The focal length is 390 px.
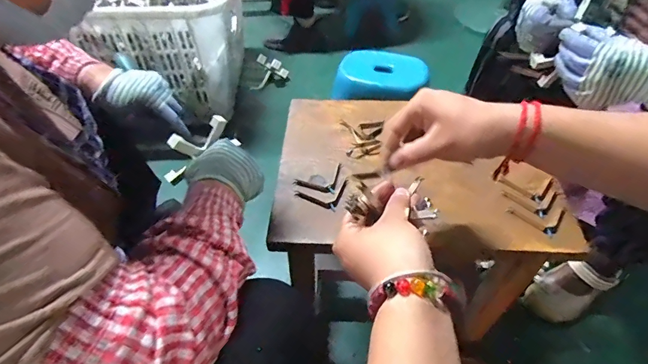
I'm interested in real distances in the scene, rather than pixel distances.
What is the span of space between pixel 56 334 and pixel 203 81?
3.180ft

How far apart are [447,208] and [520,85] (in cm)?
36.8

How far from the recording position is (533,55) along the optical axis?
0.57 metres

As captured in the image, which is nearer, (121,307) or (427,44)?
(121,307)

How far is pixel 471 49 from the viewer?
1.66m

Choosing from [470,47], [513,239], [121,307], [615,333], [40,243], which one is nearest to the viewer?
[40,243]

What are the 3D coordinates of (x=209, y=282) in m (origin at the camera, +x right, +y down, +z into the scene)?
(-0.093, 0.082, 0.317)

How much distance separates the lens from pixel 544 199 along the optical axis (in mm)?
499

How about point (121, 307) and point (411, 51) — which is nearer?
point (121, 307)

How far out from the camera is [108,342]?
235mm

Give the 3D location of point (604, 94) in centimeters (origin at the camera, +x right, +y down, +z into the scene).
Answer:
(36.5, -11.3, 50.5)

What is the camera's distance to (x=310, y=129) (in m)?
0.62

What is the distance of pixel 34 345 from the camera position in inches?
8.34

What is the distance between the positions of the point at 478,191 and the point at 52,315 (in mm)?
485

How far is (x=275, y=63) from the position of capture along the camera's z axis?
1.34 m

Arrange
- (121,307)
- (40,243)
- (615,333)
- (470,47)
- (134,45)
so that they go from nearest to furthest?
(40,243), (121,307), (615,333), (134,45), (470,47)

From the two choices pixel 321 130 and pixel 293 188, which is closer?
pixel 293 188

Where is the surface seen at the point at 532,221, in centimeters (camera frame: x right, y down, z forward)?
(26.2, 4.9, 48.8)

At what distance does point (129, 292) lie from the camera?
10.24 inches

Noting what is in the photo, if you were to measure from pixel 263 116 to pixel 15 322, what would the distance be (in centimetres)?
122.6

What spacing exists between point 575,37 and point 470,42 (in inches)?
49.02

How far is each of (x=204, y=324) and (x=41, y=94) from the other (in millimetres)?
336

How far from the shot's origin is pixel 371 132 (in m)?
0.59
